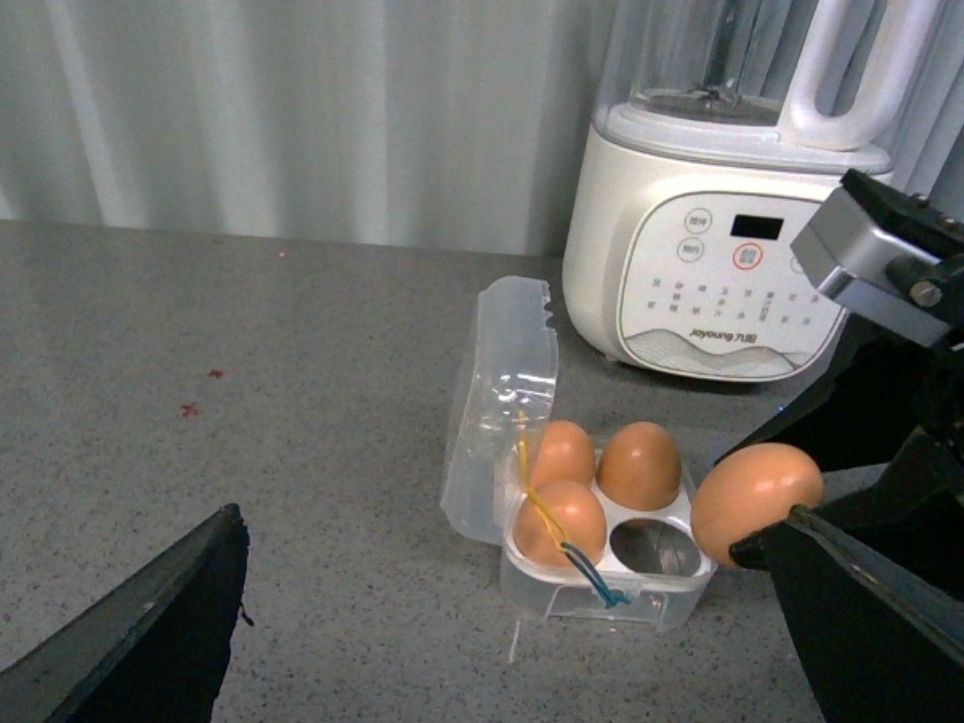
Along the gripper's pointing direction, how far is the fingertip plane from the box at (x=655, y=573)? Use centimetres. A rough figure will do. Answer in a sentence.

Ignoring sideways offset, the box at (x=655, y=573) is ahead of the fingertips along the approach axis by 15cm.

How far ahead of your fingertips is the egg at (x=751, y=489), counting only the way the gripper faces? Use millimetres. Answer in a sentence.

Projected onto the approach axis, the distance from the fingertips to the egg at (x=751, y=489) comes to 109mm.

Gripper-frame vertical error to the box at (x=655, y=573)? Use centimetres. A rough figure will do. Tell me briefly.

Shift 16cm down.

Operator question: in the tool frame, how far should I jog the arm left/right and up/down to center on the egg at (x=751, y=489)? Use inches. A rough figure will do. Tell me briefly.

Move 4in to the right and 3in down.

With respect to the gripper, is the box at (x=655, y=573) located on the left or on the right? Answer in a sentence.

With respect to the fingers, the box at (x=655, y=573) is located on the right.

